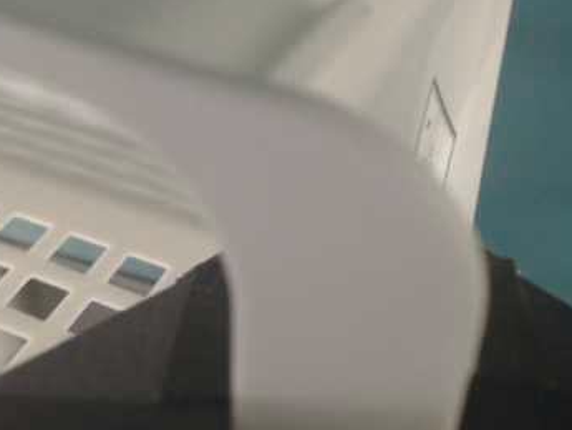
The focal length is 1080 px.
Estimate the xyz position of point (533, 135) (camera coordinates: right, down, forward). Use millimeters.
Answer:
(127, -41, 554)

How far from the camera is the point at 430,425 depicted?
0.290ft

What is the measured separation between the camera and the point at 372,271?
8.3 cm

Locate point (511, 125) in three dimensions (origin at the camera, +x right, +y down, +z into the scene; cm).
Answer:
(11.7, -4.6, 55.6)

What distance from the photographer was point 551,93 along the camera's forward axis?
541mm

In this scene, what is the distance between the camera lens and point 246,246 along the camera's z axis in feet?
0.275

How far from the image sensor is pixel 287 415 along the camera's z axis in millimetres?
90

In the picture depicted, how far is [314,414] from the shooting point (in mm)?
89

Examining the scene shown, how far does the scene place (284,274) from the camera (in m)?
0.084

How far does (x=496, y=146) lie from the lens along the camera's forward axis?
1.856ft

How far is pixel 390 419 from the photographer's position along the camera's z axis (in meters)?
0.089
